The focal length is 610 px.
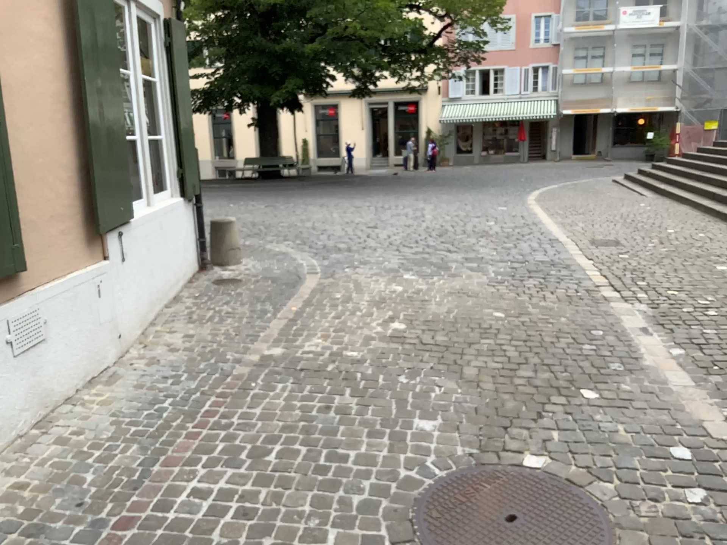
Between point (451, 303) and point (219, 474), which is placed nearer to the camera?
point (219, 474)

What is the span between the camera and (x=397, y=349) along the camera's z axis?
13.1 ft

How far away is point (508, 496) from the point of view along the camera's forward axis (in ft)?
7.85

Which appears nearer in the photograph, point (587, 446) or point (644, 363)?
point (587, 446)

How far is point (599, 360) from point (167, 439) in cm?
254

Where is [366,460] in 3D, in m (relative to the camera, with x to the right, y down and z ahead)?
(0.04, 0.82, 2.69)

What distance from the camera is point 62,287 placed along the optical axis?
10.7ft

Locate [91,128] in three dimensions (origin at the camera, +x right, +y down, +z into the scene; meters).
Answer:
(-1.72, -0.93, 3.93)

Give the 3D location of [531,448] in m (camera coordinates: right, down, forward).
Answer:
(0.78, 0.79, 2.75)

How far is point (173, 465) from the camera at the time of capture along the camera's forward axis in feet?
8.79

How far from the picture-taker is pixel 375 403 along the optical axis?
3227 mm

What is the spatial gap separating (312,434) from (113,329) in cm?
169

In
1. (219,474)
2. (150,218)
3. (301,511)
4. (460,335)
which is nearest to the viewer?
(301,511)

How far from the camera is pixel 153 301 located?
15.2 feet

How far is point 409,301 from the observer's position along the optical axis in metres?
4.97

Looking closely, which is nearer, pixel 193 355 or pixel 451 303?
pixel 193 355

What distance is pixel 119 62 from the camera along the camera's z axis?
4.52 meters

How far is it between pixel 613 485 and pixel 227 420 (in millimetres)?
1799

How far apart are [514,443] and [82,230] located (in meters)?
2.61

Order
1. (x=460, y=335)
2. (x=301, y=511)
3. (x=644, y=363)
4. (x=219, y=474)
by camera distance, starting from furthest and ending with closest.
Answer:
(x=460, y=335), (x=644, y=363), (x=219, y=474), (x=301, y=511)

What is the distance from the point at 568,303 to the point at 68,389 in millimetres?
3577

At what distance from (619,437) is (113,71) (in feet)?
13.2

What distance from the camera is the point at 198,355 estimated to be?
3893 mm
